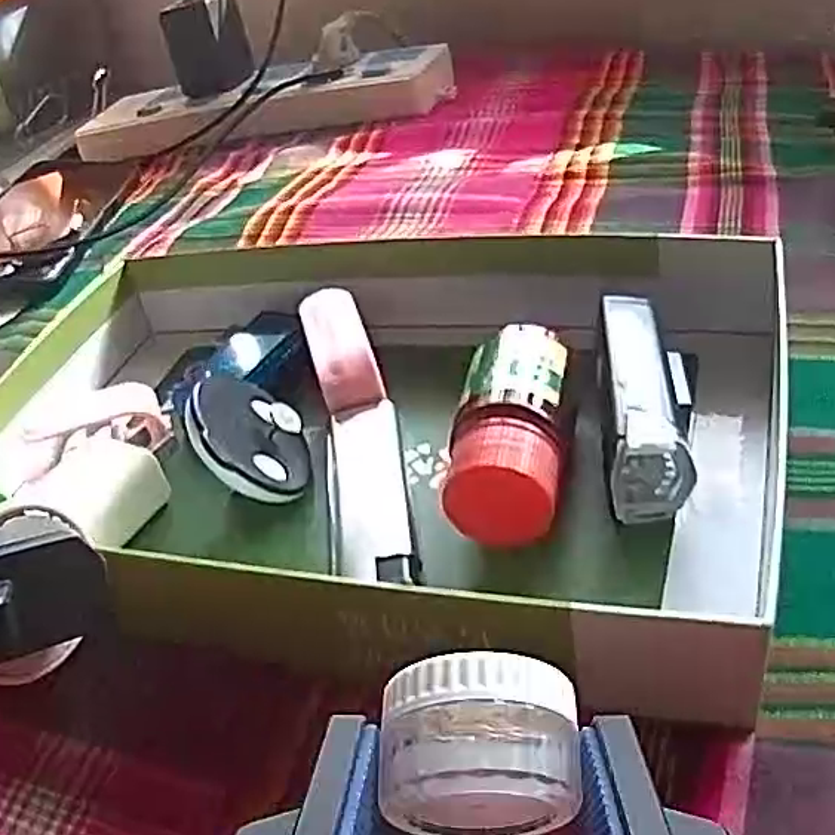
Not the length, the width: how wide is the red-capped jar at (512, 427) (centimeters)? 2.9 centimeters.
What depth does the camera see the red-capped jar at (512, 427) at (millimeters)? 217 millimeters.
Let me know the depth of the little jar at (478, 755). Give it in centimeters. 11.0 centimeters.
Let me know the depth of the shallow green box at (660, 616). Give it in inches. 6.4 inches.
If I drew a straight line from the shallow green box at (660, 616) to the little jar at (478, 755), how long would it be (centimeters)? 6.2 centimeters.
